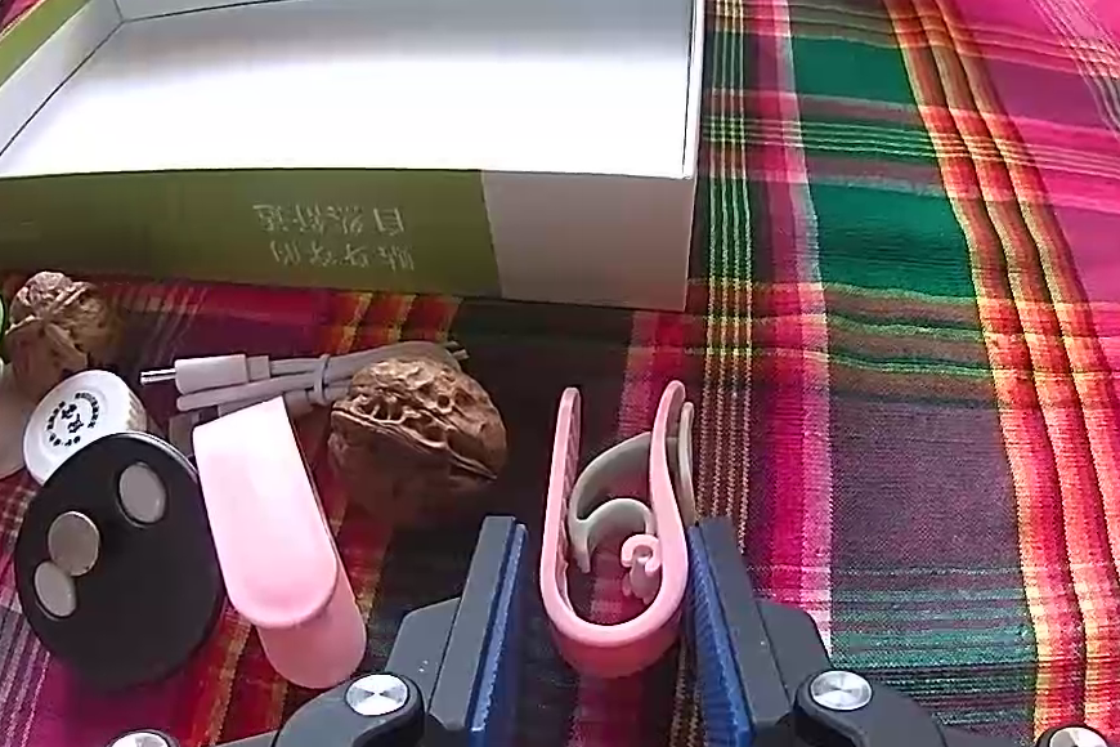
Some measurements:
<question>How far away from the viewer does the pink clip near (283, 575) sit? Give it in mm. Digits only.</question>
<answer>104</answer>
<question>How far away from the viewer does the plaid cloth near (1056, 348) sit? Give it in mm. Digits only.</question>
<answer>153</answer>
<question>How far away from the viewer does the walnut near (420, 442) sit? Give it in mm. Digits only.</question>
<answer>120</answer>
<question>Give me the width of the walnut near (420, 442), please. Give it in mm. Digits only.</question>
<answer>28</answer>
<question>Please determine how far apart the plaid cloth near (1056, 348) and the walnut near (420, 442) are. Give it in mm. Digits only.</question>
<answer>132</answer>
